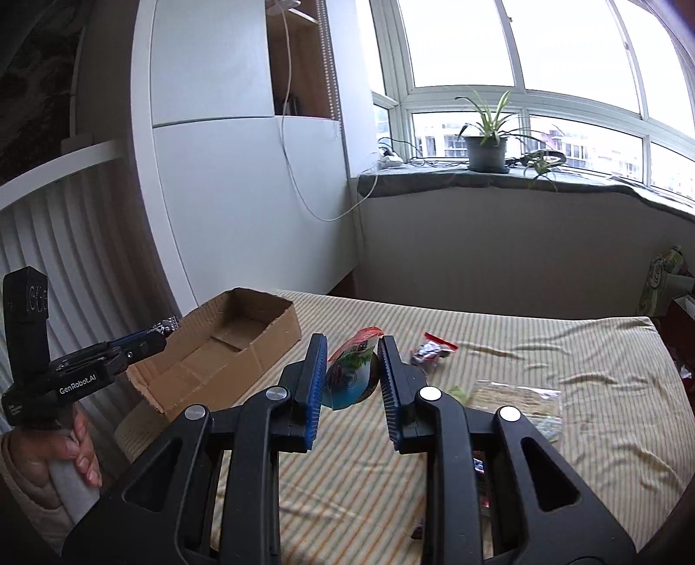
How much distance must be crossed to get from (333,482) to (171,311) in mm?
393

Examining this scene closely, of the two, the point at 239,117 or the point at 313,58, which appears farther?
the point at 313,58

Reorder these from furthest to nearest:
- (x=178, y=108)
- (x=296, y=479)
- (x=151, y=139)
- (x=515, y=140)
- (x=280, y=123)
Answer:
(x=515, y=140) → (x=280, y=123) → (x=178, y=108) → (x=151, y=139) → (x=296, y=479)

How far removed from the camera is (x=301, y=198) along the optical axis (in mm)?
646

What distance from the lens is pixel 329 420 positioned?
0.260 meters

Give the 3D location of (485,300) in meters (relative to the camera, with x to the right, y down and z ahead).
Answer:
(0.432, 0.083, 0.770)

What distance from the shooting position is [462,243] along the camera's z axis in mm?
739

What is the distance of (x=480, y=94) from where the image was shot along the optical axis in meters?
1.057

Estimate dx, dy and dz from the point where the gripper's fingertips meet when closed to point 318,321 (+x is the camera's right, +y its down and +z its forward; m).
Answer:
(-0.053, 0.042, 0.314)

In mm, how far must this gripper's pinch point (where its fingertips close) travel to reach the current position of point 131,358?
150

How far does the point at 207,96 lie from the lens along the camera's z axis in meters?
0.353

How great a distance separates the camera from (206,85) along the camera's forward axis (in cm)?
34.5

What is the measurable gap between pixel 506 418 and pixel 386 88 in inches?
62.33

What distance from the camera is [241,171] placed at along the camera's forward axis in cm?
46.8

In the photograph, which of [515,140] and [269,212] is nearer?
[269,212]

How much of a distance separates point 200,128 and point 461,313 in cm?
54.4

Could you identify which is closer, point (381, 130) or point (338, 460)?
point (338, 460)

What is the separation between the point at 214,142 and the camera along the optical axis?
397mm

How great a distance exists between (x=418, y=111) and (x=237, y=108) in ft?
3.876

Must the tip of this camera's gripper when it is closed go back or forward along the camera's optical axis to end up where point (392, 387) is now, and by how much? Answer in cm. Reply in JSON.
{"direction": "back", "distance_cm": 4.6}

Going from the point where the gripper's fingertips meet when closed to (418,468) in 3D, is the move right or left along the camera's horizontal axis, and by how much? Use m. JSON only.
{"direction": "right", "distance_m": 0.063}

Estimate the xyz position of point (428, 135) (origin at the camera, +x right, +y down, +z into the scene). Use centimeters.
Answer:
(44.5, -78.2, 131.9)

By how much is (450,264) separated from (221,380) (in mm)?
707

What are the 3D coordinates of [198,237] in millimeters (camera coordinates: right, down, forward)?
(-257, -64, 403)

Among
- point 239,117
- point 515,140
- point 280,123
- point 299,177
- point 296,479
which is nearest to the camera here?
point 296,479

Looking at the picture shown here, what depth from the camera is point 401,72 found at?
1158 millimetres

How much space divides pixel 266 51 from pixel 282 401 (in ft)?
2.253
